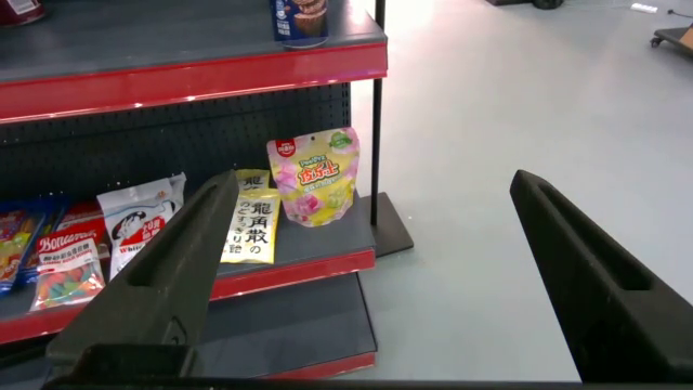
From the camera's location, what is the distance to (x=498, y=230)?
1462mm

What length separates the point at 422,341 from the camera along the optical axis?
1146 millimetres

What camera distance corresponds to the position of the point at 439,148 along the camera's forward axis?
5.926ft

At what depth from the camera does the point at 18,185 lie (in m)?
0.78

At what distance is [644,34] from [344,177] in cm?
329.5

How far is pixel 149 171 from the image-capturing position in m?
0.83

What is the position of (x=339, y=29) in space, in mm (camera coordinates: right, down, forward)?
(-9, -202, 424)

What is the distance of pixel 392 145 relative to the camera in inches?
71.26

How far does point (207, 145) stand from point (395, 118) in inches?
52.08

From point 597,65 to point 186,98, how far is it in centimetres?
283.8

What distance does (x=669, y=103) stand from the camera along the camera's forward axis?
2120 millimetres

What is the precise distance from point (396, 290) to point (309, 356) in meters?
0.41

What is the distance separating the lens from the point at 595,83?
2.24 m

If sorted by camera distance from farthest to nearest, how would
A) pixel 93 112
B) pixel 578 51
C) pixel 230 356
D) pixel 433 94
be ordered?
pixel 578 51, pixel 433 94, pixel 230 356, pixel 93 112

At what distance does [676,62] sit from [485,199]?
2.06 metres

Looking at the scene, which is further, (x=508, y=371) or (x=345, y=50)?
(x=508, y=371)

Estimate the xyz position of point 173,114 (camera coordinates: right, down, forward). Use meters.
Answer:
(-0.365, -0.177, 0.746)

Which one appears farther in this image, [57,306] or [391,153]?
[391,153]

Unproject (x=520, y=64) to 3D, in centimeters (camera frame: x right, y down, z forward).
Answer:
(115.5, -89.7, 237.5)

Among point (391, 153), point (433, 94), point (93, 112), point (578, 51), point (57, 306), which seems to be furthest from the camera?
point (578, 51)

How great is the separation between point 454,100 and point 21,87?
202.3 centimetres

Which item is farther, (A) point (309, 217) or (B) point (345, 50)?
(A) point (309, 217)

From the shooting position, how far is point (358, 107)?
2002mm
